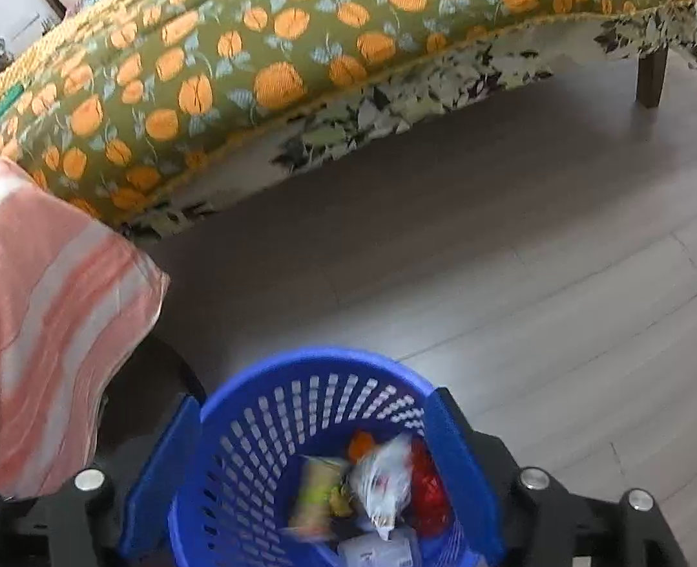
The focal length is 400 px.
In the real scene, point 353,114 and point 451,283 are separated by 0.285 metres, point to point.
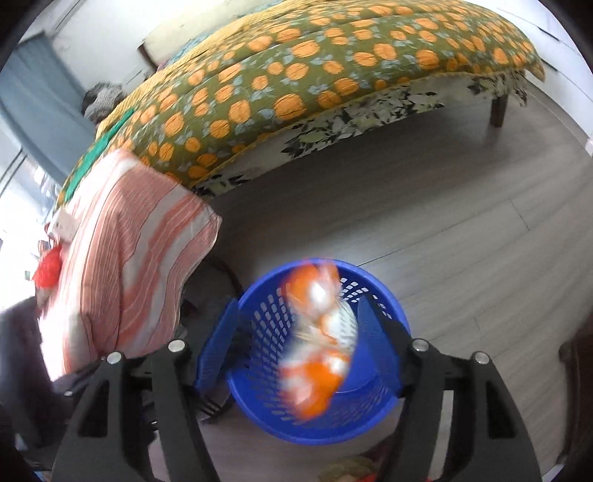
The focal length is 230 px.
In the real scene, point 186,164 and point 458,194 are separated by 0.690 metres, point to point.
